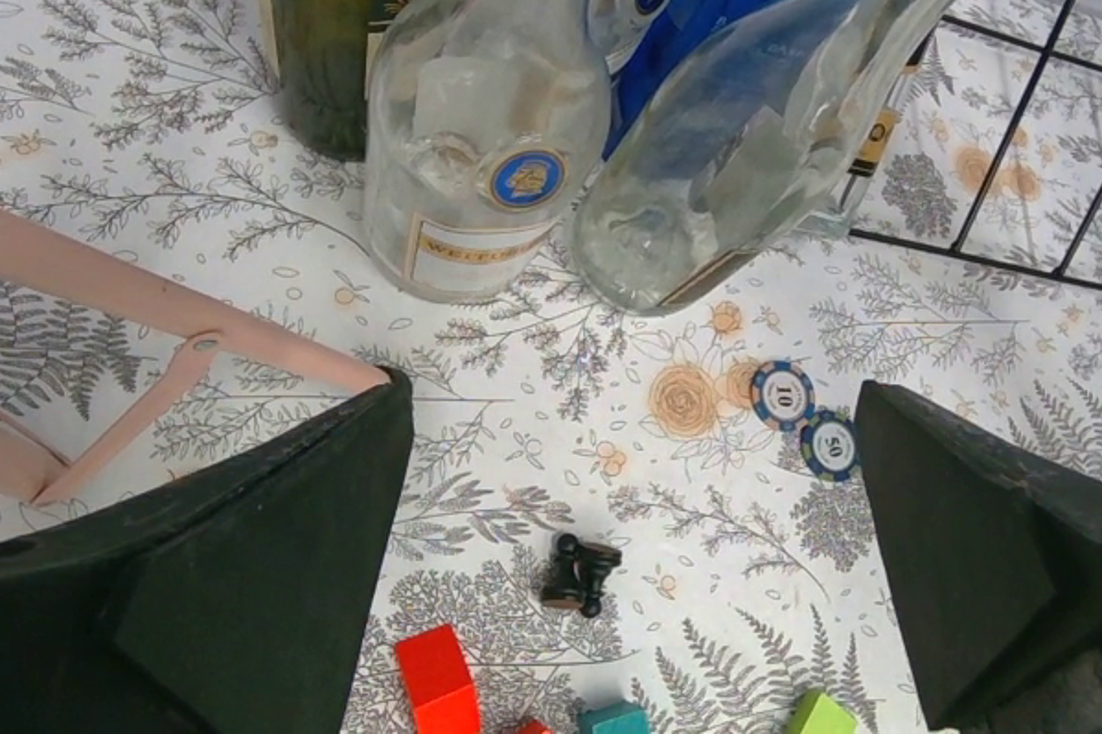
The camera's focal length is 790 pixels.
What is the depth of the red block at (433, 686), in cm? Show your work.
Real span ≈ 2.8 cm
Edge pixels: (405, 694), (472, 676)
Span in the image = sqrt((472 - 405)^2 + (694 - 676)^2) = 69 px
Distance from the camera = focal length * real span / span in the image = 790 * 2.8 / 69 = 32.1 cm
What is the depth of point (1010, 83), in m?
0.60
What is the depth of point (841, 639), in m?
0.41
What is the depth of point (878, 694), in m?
0.41
